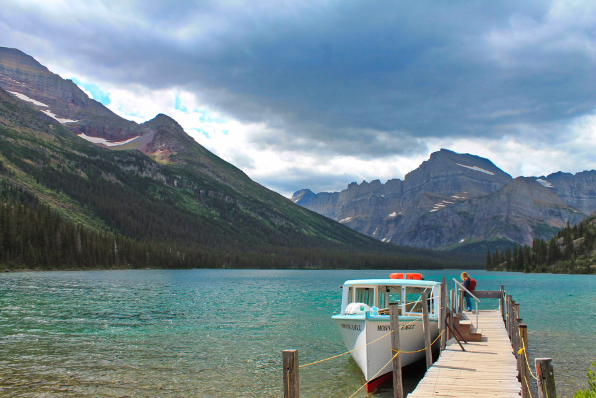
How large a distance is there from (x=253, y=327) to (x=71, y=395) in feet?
77.5

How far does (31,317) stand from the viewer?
48000mm

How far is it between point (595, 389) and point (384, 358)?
13.7 metres

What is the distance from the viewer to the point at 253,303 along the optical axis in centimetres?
6894

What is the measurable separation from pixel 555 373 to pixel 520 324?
48.2 ft

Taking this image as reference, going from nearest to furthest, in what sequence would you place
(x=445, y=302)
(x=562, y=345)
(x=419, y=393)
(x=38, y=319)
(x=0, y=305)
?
(x=419, y=393) < (x=445, y=302) < (x=562, y=345) < (x=38, y=319) < (x=0, y=305)

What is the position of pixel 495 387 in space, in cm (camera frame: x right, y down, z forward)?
(831, 795, 1852)

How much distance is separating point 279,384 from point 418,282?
35.4ft

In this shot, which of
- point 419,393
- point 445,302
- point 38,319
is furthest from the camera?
point 38,319

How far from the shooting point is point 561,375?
2798cm

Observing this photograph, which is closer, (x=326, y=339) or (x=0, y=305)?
(x=326, y=339)

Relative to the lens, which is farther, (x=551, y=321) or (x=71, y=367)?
(x=551, y=321)

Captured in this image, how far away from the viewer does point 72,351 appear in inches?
1292

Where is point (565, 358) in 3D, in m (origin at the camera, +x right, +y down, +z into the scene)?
(19.82, 11.79, 32.47)

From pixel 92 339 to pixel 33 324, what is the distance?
1079 cm

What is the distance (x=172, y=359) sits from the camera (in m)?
31.1

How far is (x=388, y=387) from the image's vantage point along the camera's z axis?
25.6 metres

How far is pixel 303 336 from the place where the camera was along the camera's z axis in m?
40.7

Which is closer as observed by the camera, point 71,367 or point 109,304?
point 71,367

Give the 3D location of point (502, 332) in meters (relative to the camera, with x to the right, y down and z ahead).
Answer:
(15.58, 10.14, 33.34)

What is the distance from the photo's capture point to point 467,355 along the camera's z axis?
25.2 meters

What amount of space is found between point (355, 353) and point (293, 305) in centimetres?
4186

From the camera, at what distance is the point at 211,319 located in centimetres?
5081
